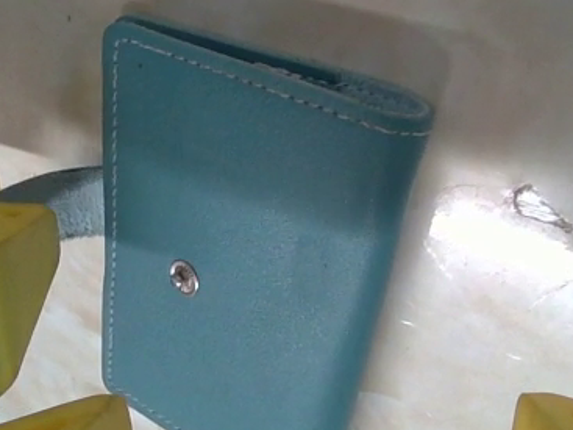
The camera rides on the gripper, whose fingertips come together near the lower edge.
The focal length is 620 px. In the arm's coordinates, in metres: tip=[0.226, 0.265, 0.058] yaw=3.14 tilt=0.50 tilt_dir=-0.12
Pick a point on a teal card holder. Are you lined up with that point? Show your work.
Teal card holder: at (261, 168)
Going straight down, the gripper lands at: (429, 278)
Error right in the picture ≈ -0.029 m
Error up in the picture ≈ 0.027 m
Picture right, in the arm's axes = (cos(yaw), sin(yaw)) = (cos(3.14), sin(3.14)) = (-1.000, 0.002)
Picture up, in the arm's axes = (-sin(yaw), cos(yaw)) = (-0.002, -1.000)
Move = error right · picture right + error up · picture up = -0.029 · (-1.000, 0.002) + 0.027 · (-0.002, -1.000) = (0.029, -0.027) m
New position = tip + move = (0.226, 0.265) + (0.029, -0.027) = (0.255, 0.238) m
Distance to move = √(0.029² + (-0.027)²) = 0.040 m
Lined up (within 0.02 m)? 0.040 ≥ 0.02, so no
